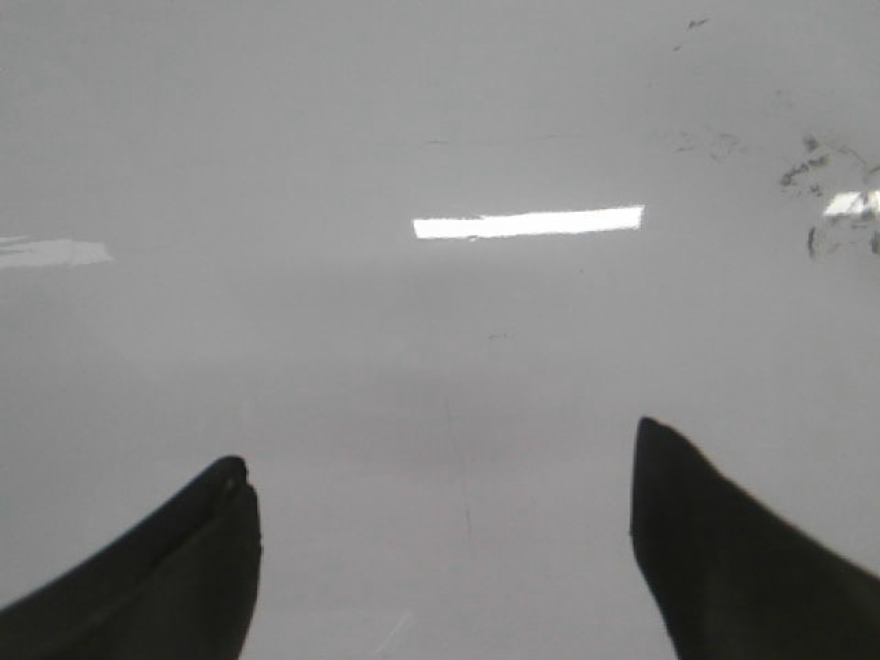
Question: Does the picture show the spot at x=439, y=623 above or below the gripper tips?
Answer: The spot at x=439, y=623 appears below the gripper tips in the picture.

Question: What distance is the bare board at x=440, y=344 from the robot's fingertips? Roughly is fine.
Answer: 23 centimetres in a straight line.

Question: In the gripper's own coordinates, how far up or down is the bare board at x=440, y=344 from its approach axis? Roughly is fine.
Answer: It's 7 centimetres down in the gripper's frame.

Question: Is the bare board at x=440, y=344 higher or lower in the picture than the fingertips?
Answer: The bare board at x=440, y=344 is higher in the picture.

